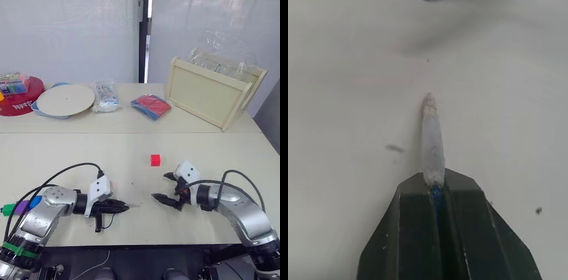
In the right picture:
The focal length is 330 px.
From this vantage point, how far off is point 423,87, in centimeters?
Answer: About 12.6 centimeters.
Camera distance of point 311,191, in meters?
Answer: About 0.094 meters.
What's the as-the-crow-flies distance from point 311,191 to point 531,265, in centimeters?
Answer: About 6.2 centimeters.
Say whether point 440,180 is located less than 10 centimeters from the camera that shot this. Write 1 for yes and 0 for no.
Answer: 1
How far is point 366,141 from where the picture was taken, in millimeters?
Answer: About 107 millimeters.
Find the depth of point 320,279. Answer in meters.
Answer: About 0.080 meters.
